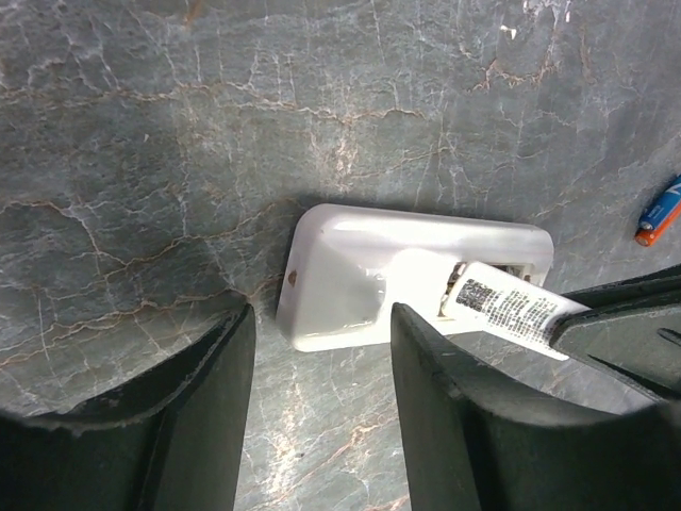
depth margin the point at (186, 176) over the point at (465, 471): 0.055 metres.
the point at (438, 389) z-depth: 0.083 metres.
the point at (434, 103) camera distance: 0.160 metres.
